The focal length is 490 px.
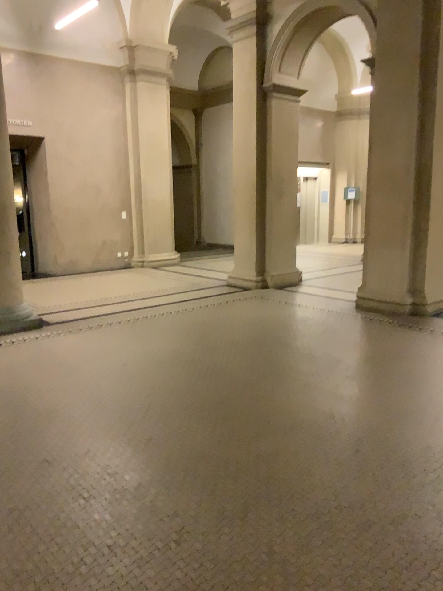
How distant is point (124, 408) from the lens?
11.1 feet

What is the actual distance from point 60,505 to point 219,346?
2.59 meters

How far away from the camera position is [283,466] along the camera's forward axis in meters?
2.64

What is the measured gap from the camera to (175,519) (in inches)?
87.8

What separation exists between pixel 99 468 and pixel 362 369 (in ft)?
7.66

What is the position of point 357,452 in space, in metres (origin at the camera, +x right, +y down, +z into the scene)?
(0.77, 0.92, 2.76)

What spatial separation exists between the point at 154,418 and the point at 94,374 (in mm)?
1010

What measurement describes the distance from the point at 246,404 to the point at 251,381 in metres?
0.44

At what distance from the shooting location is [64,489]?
245 cm

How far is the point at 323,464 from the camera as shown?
8.70 feet

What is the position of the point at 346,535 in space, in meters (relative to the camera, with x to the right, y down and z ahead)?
(0.54, 1.06, 2.11)

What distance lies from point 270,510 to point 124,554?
68 centimetres

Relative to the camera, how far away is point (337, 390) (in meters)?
3.65

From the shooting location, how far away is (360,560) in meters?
1.96

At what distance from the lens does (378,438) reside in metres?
2.92

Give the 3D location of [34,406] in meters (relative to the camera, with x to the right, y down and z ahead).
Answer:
(-1.30, 0.82, 3.43)

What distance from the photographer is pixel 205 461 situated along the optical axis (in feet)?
8.85
